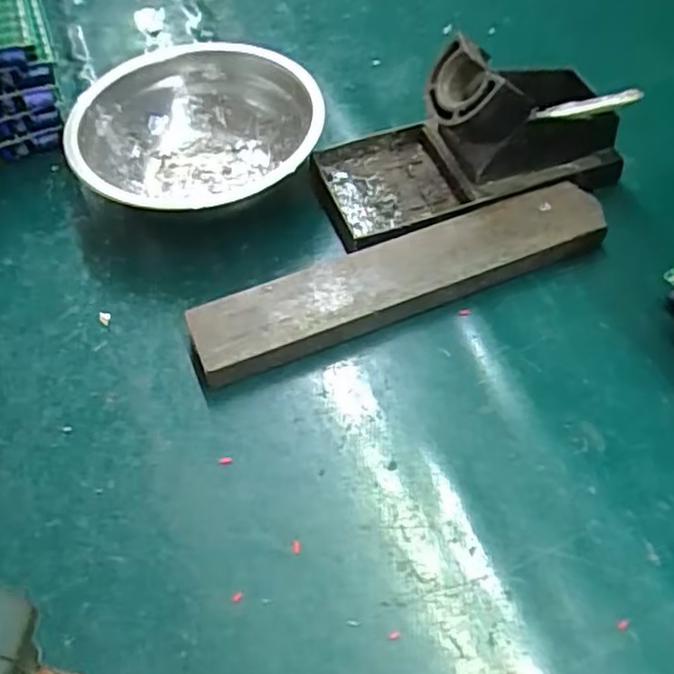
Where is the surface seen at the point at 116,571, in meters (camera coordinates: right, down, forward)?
(-0.083, 0.088, 0.255)

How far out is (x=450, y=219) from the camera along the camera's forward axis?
328 mm

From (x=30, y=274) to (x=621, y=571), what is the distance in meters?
0.295

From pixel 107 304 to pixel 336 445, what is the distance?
13.3 cm

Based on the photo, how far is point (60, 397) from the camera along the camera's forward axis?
298 millimetres

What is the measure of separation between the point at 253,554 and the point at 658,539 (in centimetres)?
15.2

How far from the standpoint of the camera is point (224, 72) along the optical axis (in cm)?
38.2

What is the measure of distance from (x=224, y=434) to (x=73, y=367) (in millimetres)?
79

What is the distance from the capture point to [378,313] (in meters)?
0.302

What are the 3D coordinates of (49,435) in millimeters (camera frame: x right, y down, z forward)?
(-121, 41, 287)

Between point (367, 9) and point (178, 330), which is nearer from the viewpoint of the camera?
point (178, 330)

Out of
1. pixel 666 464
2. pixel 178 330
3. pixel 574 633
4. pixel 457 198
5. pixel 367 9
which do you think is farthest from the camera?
pixel 367 9

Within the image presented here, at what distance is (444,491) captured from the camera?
0.886 ft

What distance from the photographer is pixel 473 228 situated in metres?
0.323

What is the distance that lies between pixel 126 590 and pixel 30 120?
0.851 ft

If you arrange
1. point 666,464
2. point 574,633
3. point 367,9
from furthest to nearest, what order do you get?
1. point 367,9
2. point 666,464
3. point 574,633

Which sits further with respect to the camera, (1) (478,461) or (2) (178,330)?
(2) (178,330)

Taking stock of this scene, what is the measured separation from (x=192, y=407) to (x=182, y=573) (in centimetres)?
7.0

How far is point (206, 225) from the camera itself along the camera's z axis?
350 mm

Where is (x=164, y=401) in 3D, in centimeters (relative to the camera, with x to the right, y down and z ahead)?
(-7.4, 2.8, 29.5)

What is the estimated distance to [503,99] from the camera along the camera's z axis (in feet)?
1.008

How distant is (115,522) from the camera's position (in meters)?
0.266
